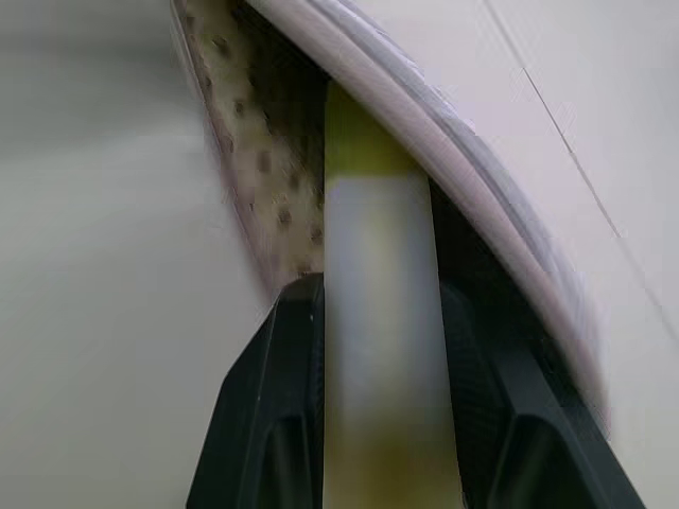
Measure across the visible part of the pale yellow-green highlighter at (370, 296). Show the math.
Real size ≈ 2.1 cm
Endpoints: (326, 296), (439, 296)
Size in pixels = 439 - 326 = 113 px
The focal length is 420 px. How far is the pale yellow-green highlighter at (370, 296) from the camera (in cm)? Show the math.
Distance = focal length * real size / size in pixels = 420 * 2.1 / 113 = 7.8 cm
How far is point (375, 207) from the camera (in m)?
0.086
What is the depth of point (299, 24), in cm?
6.3
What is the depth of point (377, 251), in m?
0.083
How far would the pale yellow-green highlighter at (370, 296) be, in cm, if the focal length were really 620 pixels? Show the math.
Distance = focal length * real size / size in pixels = 620 * 2.1 / 113 = 11.5 cm
